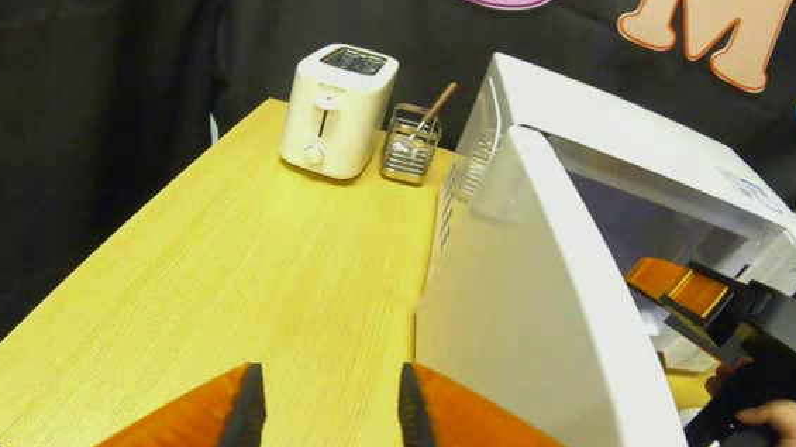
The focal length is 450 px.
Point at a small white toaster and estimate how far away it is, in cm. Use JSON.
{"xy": [341, 90], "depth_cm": 55.0}
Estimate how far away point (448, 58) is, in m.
0.761
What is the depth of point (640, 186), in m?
0.319
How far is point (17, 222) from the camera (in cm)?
45.1
